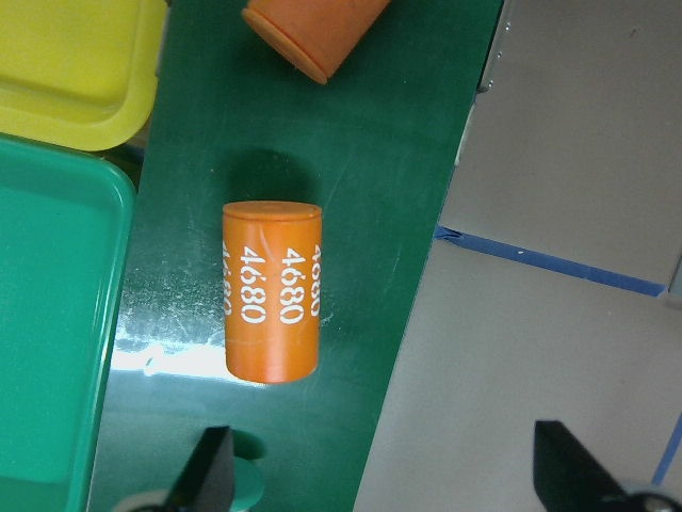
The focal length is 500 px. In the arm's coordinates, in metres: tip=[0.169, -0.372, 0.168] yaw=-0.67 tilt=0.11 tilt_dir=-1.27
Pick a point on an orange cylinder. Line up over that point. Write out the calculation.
Orange cylinder: at (271, 237)
Where the gripper would land: (348, 331)
Gap right in the image ≈ -0.035 m
Gap up in the image ≈ 0.058 m
Image right, in the arm's axes = (cos(yaw), sin(yaw)) = (cos(-0.67), sin(-0.67)) = (0.784, -0.621)
Image up, in the arm's axes = (-sin(yaw), cos(yaw)) = (0.621, 0.784)
Move = gap right × image right + gap up × image up = -0.035 × (0.784, -0.621) + 0.058 × (0.621, 0.784) = (0.009, 0.067) m
Target = tip + move = (0.169, -0.372) + (0.009, 0.067) = (0.178, -0.305) m
Distance to move = √(0.009² + 0.067²) = 0.068 m
Already lined up (within 0.02 m)? 0.068 ≥ 0.02, so no
